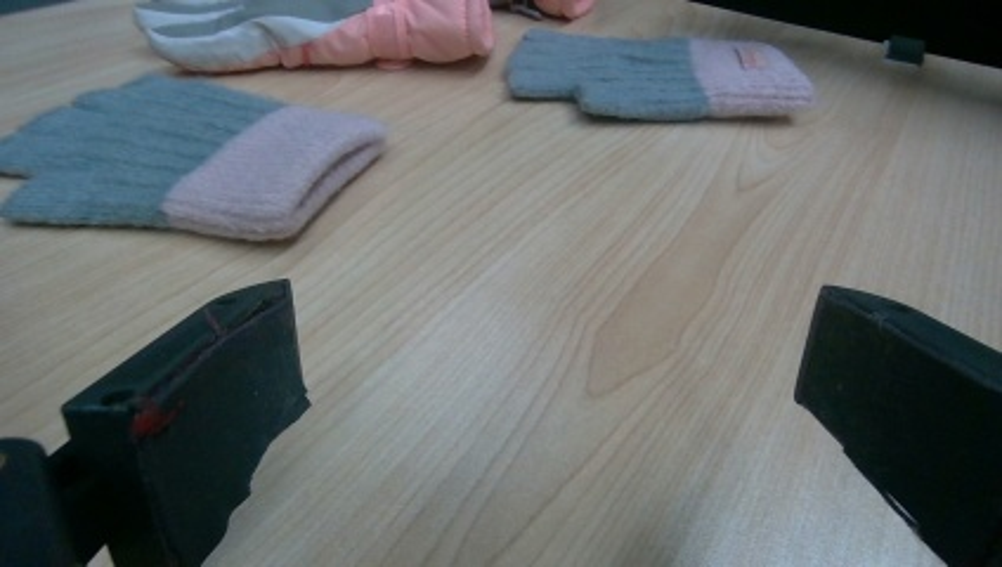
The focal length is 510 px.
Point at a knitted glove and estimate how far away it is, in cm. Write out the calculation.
Pixel: (641, 79)
Edge pixels: (509, 69), (811, 87)
Apparent size = √((811 − 509)² + (87 − 69)²) = 303 px
Physical size ≈ 15.3 cm
Depth = focal length × physical size ÷ apparent size = 510 × 15.3 ÷ 303 = 25.8 cm
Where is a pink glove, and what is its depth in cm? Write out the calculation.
Pixel: (249, 34)
Edge pixels: (147, 36), (492, 36)
Apparent size = 492 − 147 = 345 px
Physical size ≈ 18.3 cm
Depth = focal length × physical size ÷ apparent size = 510 × 18.3 ÷ 345 = 27.1 cm
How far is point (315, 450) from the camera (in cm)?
12.8
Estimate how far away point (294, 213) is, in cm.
18.2
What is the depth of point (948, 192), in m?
0.220
